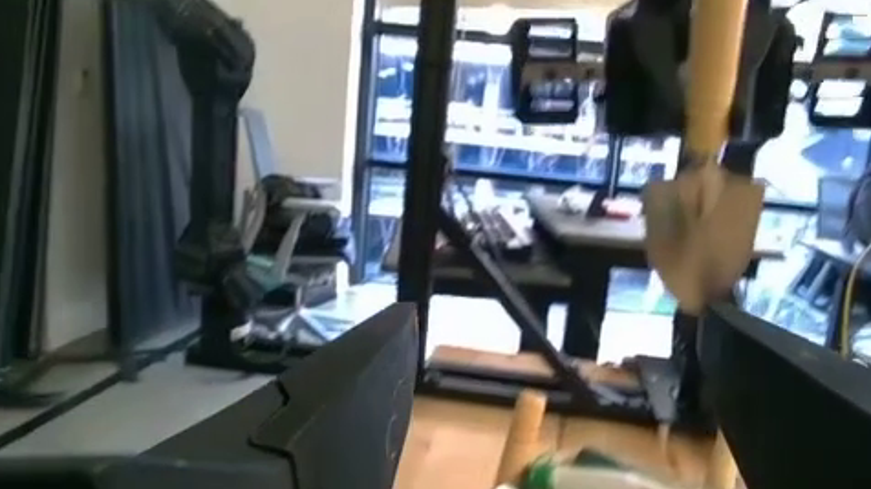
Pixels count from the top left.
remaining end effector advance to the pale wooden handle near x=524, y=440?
Approx. 17.8 cm
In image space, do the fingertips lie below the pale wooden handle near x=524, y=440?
No
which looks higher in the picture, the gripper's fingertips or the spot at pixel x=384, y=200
The spot at pixel x=384, y=200
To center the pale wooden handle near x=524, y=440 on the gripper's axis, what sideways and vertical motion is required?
0.4 cm to the left and 18.0 cm down
